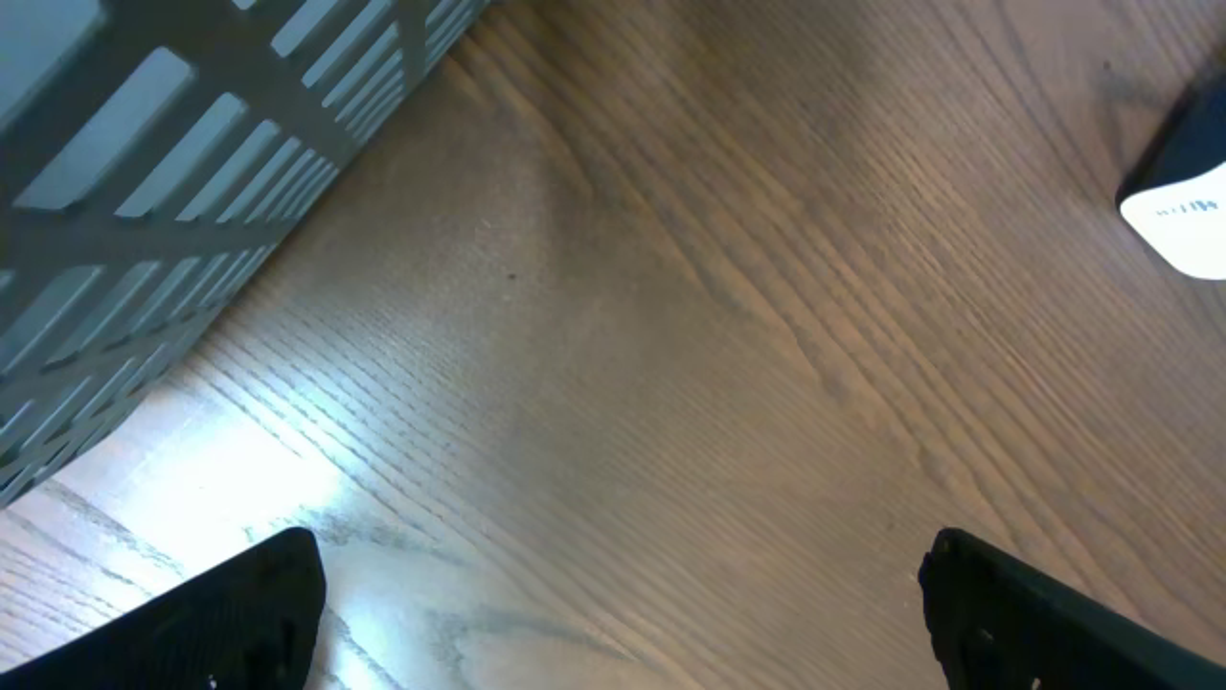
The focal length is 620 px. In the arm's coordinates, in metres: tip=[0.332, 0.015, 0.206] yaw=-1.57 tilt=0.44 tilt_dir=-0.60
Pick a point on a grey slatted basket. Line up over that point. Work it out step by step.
Grey slatted basket: pixel (194, 108)
Where the gripper would land: (502, 373)
Gap right in the image ≈ -0.067 m
Gap up in the image ≈ 0.074 m
Image right, in the arm's axes = (cos(yaw), sin(yaw)) = (cos(-1.57), sin(-1.57)) = (0.001, -1.000)
Image up, in the arm's axes = (-sin(yaw), cos(yaw)) = (1.000, 0.001)
Move = gap right · image right + gap up · image up = -0.067 · (0.001, -1.000) + 0.074 · (1.000, 0.001) = (0.074, 0.067) m
Goal = tip + move = (0.332, 0.015) + (0.074, 0.067) = (0.406, 0.082) m
Distance to move = √(0.074² + 0.067²) = 0.100 m
Lined up before the move (within 0.02 m)? 0.100 ≥ 0.02, so no
